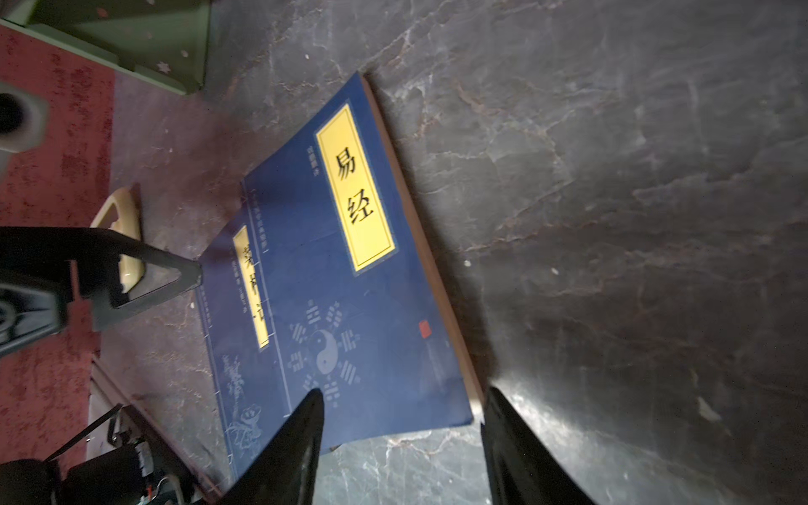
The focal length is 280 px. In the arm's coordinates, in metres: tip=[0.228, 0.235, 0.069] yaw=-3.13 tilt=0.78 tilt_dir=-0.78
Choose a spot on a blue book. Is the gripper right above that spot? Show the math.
Blue book: at (326, 309)
Spot straight below the gripper: (447, 375)
Offset right in the picture ≈ -0.082 m
Offset up in the picture ≈ 0.019 m
Picture right, in the arm's axes = (cos(yaw), sin(yaw)) = (cos(-3.13), sin(-3.13)) = (-1.000, -0.012)
Picture up, in the arm's axes = (-sin(yaw), cos(yaw)) = (0.012, -1.000)
Move = offset right × picture right + offset up × picture up = -0.082 × (-1.000, -0.012) + 0.019 × (0.012, -1.000) = (0.082, -0.018) m
Goal = tip + move = (0.228, 0.235) + (0.082, -0.018) = (0.310, 0.217) m
Distance to move = √(0.082² + (-0.018)²) = 0.084 m
Lined up (within 0.02 m)? 0.084 ≥ 0.02, so no
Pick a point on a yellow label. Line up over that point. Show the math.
Yellow label: at (368, 237)
Spot straight below the gripper: (447, 375)
Offset right in the picture ≈ -0.050 m
Offset up in the picture ≈ 0.060 m
Picture right, in the arm's axes = (cos(yaw), sin(yaw)) = (cos(-3.13), sin(-3.13)) = (-1.000, -0.012)
Picture up, in the arm's axes = (-sin(yaw), cos(yaw)) = (0.012, -1.000)
Move = offset right × picture right + offset up × picture up = -0.050 × (-1.000, -0.012) + 0.060 × (0.012, -1.000) = (0.051, -0.059) m
Goal = tip + move = (0.228, 0.235) + (0.051, -0.059) = (0.279, 0.176) m
Distance to move = √(0.051² + (-0.059)²) = 0.078 m
Already lined up (within 0.02 m)? 0.078 ≥ 0.02, so no
